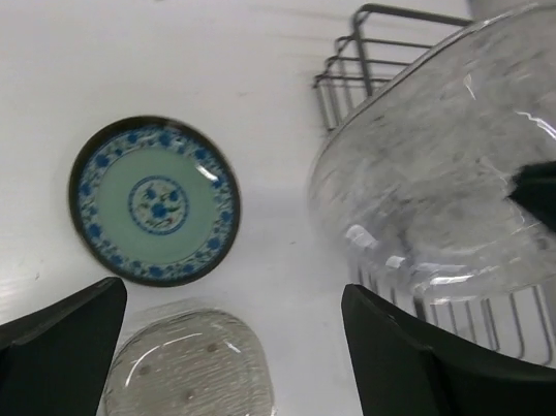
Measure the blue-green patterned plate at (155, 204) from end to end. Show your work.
True size ~ 14.7 cm
Edge pixels: (69, 201), (239, 201)
Size in the image = 239 - 69 = 170 px
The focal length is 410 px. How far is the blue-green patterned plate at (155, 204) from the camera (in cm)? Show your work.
Depth = focal length * true size / size in the image = 410 * 14.7 / 170 = 35.5 cm
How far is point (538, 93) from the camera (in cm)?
14.8
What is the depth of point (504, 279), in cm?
20.7
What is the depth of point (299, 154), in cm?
44.0
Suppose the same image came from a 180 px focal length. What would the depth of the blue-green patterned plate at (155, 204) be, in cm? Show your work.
Depth = focal length * true size / size in the image = 180 * 14.7 / 170 = 15.6 cm
